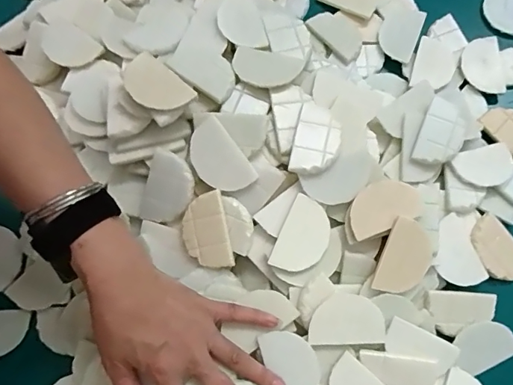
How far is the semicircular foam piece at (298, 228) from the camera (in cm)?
40.7
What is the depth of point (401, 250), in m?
0.405
